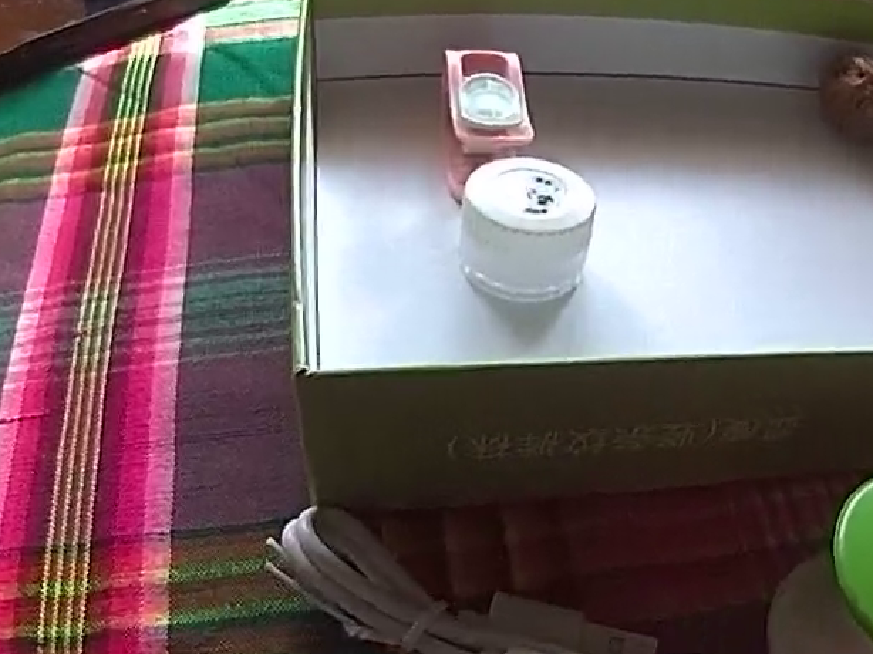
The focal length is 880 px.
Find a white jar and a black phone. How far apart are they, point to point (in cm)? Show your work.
White jar: at (526, 229), depth ~ 16.4 cm
Black phone: at (12, 41), depth ~ 22.4 cm
Offset across the image ~ 18.1 cm
Depth offset = 22.4 - 16.4 = 6.0 cm
Total distance = sqrt(offset across the image**2 + depth offset**2) = sqrt(18.1**2 + 6.0**2) = 19.1 cm
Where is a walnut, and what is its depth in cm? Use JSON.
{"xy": [868, 98], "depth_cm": 21.7}
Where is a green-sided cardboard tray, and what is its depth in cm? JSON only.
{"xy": [722, 425], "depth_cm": 13.7}
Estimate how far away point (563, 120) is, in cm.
22.0
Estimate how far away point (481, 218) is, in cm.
16.7
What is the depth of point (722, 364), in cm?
12.5
